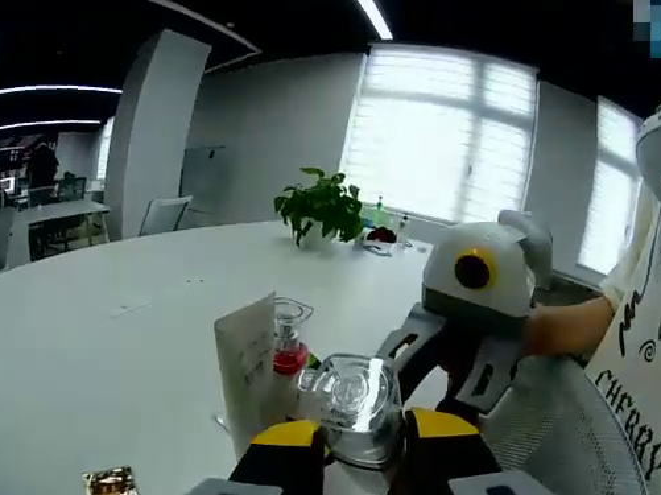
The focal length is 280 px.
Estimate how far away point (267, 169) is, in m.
2.671
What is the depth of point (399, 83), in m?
2.159
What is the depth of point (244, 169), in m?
2.734
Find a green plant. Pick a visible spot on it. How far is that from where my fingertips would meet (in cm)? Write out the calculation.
Where the fingertips would meet: at (353, 392), depth ≈ 12.4 cm
Green plant: at (330, 205), depth ≈ 103.1 cm
Forward = object depth − fingertip depth = 103.1 − 12.4 = 90.7 cm
Right of the fingertips ≈ -10.5 cm
Down from the fingertips ≈ -35.1 cm
Straight-line distance = √(forward² + right² + down²) = √(90.7² + (-10.5)² + (-35.1)²) = 97.8 cm
